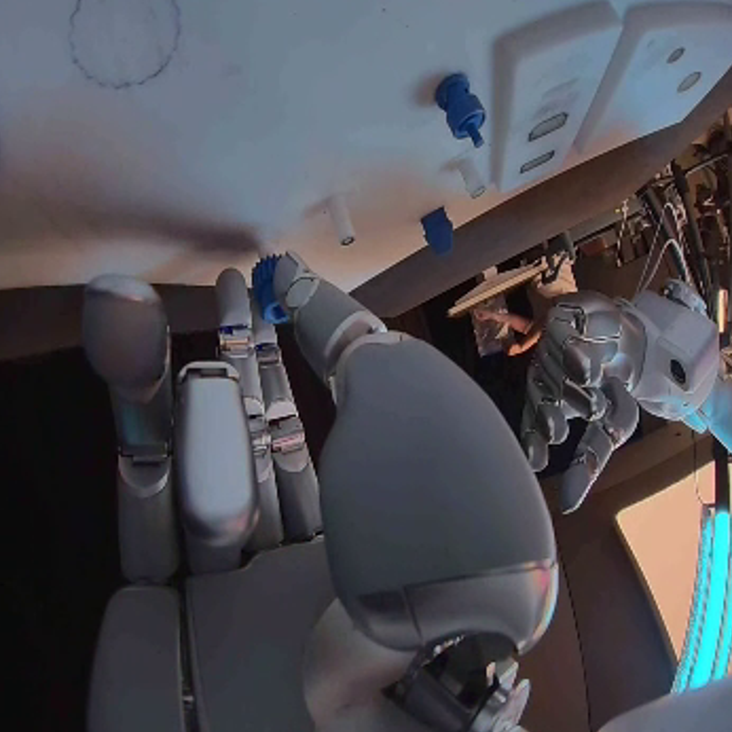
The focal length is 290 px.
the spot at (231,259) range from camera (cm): 12.7
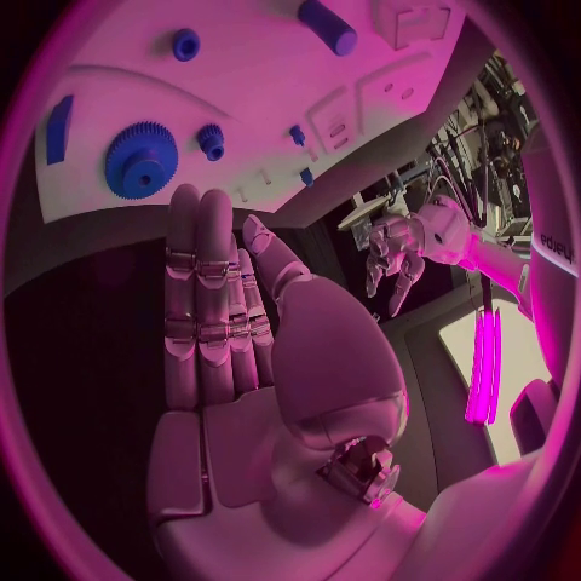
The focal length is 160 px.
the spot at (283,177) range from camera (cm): 25.3
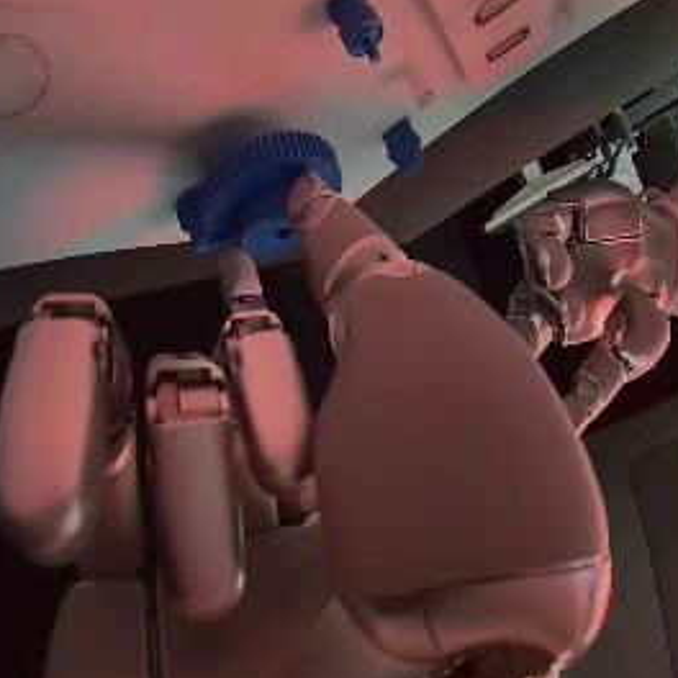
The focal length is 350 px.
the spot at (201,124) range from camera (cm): 11.0
